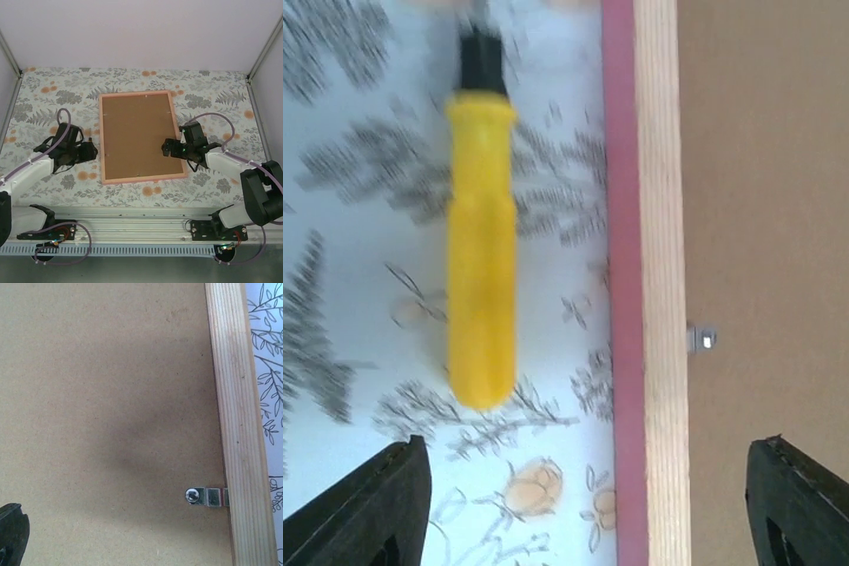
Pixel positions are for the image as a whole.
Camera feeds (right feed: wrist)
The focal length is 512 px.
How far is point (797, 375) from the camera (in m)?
0.188
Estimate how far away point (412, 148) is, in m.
0.139
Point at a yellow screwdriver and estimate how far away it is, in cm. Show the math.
Position in the image: (481, 253)
Endpoints: (447, 219), (516, 219)
Span in pixels = 516 - 447 = 69 px
Actual span ≈ 1.8 cm
Distance from the camera = focal length * actual span / span in pixels = 512 * 1.8 / 69 = 13.4 cm
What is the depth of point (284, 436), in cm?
12.8
